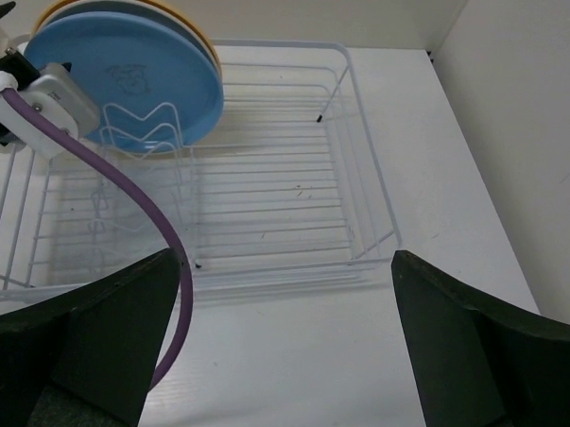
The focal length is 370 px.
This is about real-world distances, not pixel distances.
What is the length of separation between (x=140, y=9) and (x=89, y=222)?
250mm

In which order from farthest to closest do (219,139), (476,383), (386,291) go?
(219,139) > (386,291) > (476,383)

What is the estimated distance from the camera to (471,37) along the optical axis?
60.0cm

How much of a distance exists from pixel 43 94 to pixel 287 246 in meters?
0.31

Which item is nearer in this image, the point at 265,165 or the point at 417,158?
the point at 265,165

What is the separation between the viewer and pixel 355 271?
1.533ft

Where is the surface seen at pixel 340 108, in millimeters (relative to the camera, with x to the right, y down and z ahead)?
(90, -169, 590)

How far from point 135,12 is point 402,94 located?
438 millimetres

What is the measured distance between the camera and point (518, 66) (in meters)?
0.51

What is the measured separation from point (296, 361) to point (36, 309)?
14.11 inches

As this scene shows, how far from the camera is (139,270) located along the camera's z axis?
0.12 metres

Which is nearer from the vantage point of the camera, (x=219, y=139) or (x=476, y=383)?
(x=476, y=383)

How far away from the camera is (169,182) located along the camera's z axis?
493 mm

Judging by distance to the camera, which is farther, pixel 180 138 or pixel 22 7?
pixel 22 7

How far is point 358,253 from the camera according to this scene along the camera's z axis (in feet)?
1.57

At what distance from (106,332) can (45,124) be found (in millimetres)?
179

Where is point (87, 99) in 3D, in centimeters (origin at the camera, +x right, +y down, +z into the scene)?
(-13.7, -7.9, 26.0)

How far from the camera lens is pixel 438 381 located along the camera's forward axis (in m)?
0.10

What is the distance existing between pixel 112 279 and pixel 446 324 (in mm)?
95

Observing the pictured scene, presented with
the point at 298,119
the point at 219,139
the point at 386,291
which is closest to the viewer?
the point at 386,291

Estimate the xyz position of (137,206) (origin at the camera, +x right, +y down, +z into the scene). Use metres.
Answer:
(-0.185, -0.009, 0.473)

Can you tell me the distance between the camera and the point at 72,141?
230 millimetres

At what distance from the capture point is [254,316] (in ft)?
1.41
